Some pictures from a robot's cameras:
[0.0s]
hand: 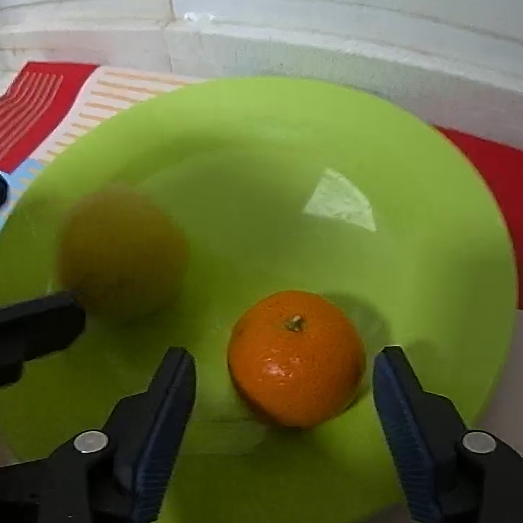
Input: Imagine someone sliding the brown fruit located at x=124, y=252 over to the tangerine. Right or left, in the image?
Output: right
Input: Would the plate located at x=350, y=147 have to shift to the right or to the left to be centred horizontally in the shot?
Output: left
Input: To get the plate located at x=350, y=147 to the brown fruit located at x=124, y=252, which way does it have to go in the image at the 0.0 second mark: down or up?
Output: down
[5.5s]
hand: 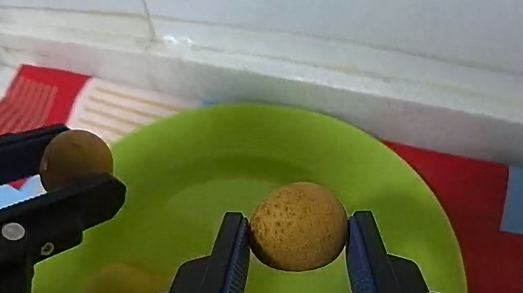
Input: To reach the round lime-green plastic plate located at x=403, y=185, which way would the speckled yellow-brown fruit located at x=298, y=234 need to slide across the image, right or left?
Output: right
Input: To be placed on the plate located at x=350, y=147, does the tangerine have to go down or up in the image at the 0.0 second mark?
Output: up
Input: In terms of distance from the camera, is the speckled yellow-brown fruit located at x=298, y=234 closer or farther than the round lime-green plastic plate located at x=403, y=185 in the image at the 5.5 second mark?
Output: closer
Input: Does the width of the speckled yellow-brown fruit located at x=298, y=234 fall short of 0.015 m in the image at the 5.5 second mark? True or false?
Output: false
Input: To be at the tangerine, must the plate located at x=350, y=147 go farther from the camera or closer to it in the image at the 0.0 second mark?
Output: closer
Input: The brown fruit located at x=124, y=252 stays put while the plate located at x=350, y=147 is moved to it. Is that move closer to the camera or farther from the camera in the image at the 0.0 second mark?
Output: closer
